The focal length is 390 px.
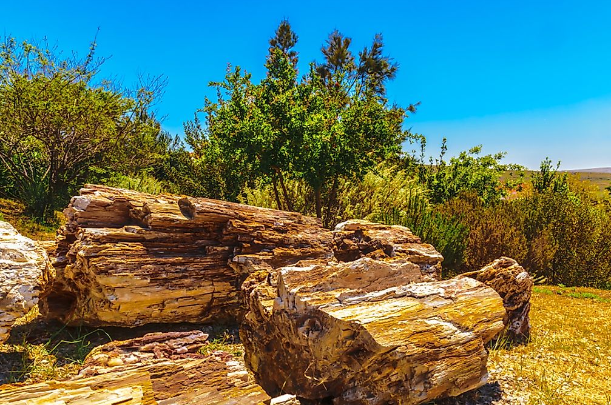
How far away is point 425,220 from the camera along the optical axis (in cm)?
941

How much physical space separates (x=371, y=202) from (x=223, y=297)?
7.54 metres

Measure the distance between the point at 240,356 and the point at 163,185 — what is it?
13338 millimetres

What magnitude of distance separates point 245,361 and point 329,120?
324 inches

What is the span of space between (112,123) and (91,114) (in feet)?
2.24

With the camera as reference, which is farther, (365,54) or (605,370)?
(365,54)

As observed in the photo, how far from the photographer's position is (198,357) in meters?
3.57

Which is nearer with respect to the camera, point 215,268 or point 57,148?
point 215,268

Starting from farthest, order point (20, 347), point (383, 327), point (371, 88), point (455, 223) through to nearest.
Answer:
point (371, 88) → point (455, 223) → point (20, 347) → point (383, 327)

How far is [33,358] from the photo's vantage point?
14.0 ft

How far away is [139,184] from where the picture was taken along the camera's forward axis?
1355 cm

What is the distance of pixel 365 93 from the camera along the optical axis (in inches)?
505

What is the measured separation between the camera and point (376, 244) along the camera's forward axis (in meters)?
6.68

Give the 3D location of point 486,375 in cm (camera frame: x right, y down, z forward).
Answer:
(177, 169, 376)

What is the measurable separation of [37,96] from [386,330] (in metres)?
12.2

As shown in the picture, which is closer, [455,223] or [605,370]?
[605,370]

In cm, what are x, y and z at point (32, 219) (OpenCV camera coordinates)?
(-780, 50, 1110)

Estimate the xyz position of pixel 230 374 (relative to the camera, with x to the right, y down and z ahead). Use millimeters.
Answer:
(-616, 1410, 3164)

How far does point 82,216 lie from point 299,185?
7.65m

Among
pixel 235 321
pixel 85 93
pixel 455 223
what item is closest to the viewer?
pixel 235 321

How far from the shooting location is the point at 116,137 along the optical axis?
12.6m

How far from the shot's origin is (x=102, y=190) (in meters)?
5.40

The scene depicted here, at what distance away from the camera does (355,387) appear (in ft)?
11.4
